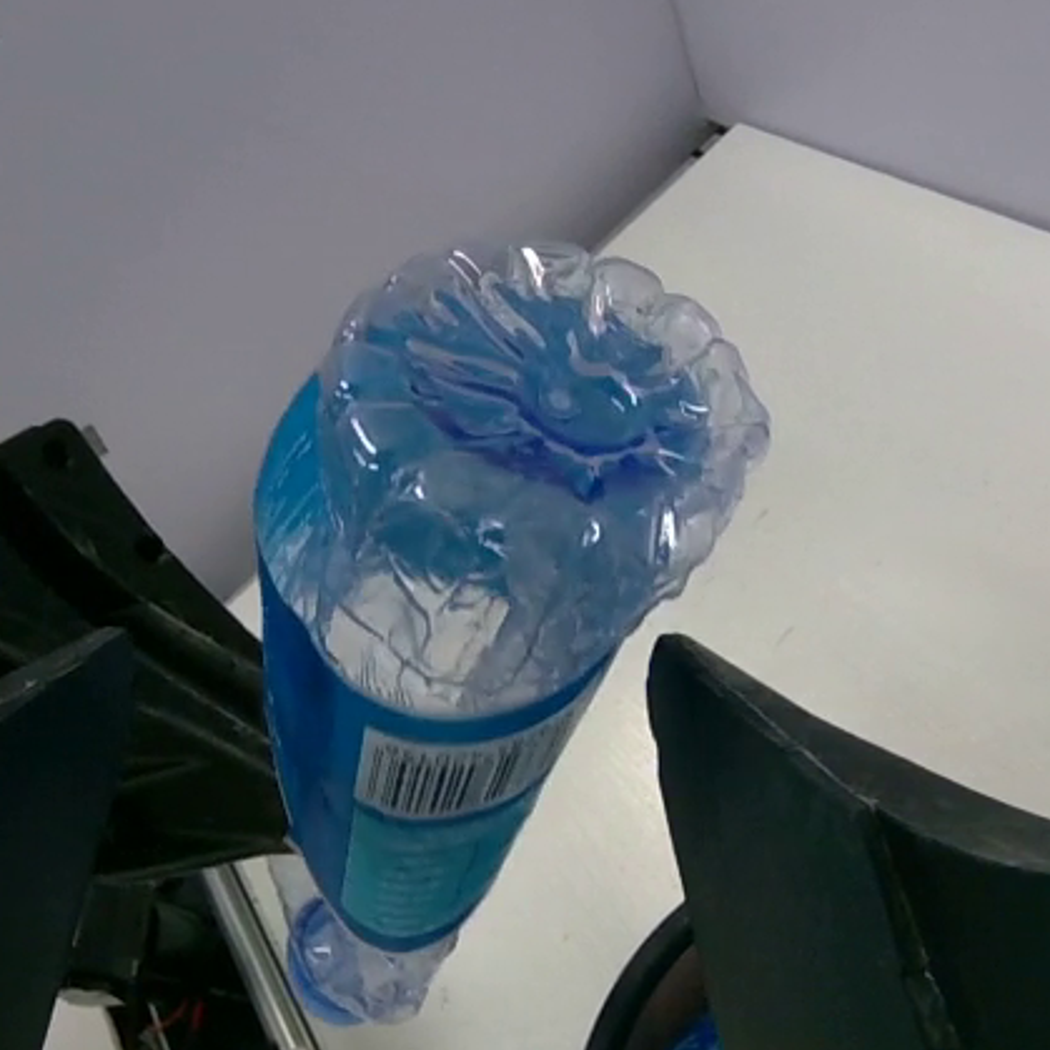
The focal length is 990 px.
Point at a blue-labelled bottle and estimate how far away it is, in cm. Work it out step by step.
Position in the image: (522, 437)
Opposite edges: (257, 497), (582, 705)
Size in the image = √((582 − 257)² + (705 − 497)²) = 386 px
Real size ≈ 4.5 cm
Depth = focal length × real size / size in the image = 990 × 4.5 / 386 = 11.5 cm
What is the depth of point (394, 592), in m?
0.106
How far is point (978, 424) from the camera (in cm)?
59.8
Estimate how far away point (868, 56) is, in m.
0.662
